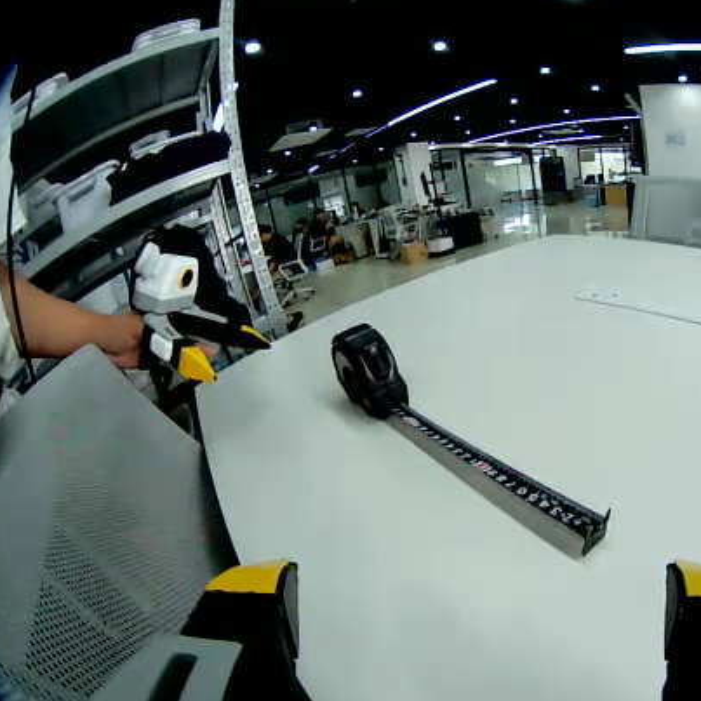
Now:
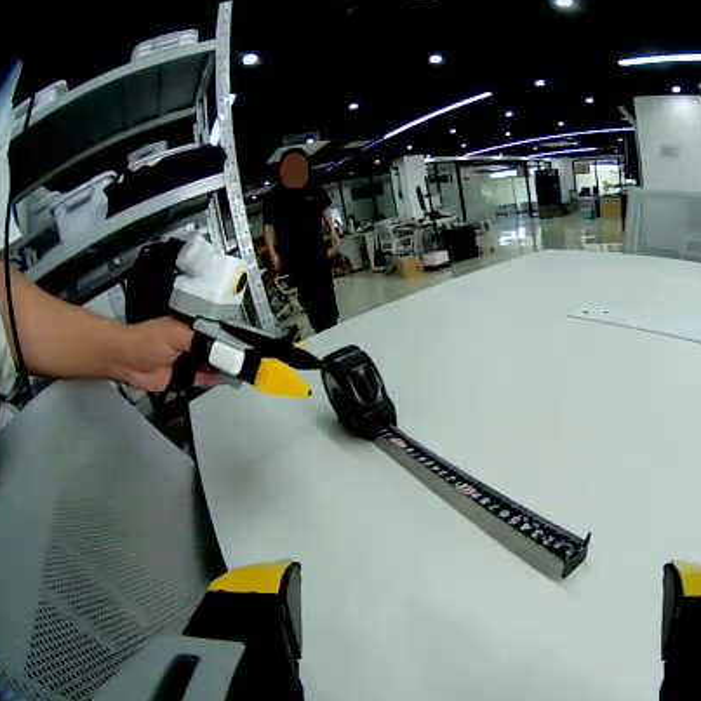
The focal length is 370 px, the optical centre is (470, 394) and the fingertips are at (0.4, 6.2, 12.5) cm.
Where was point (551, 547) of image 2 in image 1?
[571, 524]
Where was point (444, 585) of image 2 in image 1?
[460, 564]
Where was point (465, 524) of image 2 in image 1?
[481, 502]
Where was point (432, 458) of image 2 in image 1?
[446, 436]
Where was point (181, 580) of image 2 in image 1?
[188, 565]
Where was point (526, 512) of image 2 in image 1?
[544, 489]
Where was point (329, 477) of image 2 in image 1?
[342, 456]
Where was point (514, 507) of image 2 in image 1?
[531, 484]
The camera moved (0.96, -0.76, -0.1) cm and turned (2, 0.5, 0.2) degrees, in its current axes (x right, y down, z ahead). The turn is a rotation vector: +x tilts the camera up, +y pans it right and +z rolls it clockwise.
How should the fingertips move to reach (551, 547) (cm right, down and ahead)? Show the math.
In image 1: (571, 524)
Lens distortion: small
With the camera's turn undone = (571, 524) rotated by (-2, -0.5, -0.2) degrees = (569, 538)
Parallax in x = 569 - 551 = 18 px
Pixels from centre = 569 - 470 = 99 px
Depth = (focal length * move right - pixels from centre * move ahead) / parallax = (370 * 0.96 - 99 * (-0.1)) / 18 = (355.2 - (-9.9)) / 18 = 365.1 / 18 = 20.3 cm
Right of the camera: about 4.8 cm
Down from the camera: about 9.1 cm
Offset = (right, down, depth) - fingertips = (4.8, 9.1, 20.3) - (0.4, 6.2, 12.5) = (4.4, 2.9, 7.8) cm
Between the fingers? no
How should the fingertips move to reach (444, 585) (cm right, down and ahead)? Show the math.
In image 1: (460, 564)
Lens distortion: too large to triangulate
Depth: about 21.2 cm
Right of the camera: about -1.6 cm
Down from the camera: about 12.1 cm
Offset = (right, down, depth) - fingertips = (-1.6, 12.1, 21.2) - (0.4, 6.2, 12.5) = (-2.0, 5.9, 8.7) cm
Between the fingers? no
